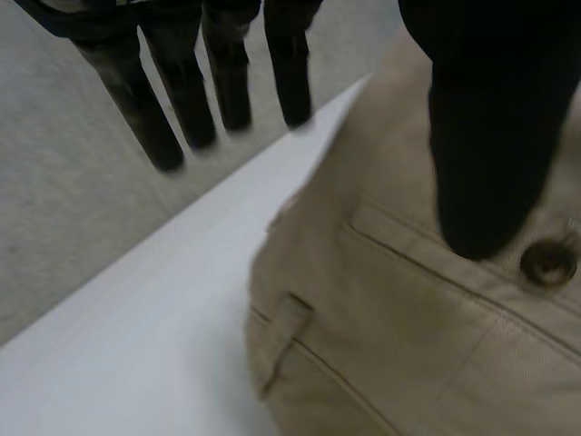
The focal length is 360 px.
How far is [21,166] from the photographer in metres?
0.49

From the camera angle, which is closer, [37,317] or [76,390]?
[76,390]

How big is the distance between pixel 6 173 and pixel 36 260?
0.411 ft

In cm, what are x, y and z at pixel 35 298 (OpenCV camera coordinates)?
(-37.0, 11.2, 51.1)

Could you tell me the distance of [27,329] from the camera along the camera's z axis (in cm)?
50.0

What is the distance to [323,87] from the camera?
0.78m

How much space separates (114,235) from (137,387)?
315mm

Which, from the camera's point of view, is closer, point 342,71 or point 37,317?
point 37,317

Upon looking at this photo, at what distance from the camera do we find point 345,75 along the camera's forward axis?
2.670 feet

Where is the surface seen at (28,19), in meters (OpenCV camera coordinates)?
(-0.352, -0.270, 0.475)

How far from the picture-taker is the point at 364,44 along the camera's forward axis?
84.0cm

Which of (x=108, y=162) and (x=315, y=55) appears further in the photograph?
(x=315, y=55)

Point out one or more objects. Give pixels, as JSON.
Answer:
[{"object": "dark button", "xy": [547, 262]}, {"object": "shorts", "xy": [389, 354]}]

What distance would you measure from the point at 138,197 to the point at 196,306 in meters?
0.28

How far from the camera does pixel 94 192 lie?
1.779ft

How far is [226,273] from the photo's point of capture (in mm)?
413

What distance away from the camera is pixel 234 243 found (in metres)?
0.46

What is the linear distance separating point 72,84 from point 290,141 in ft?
1.19
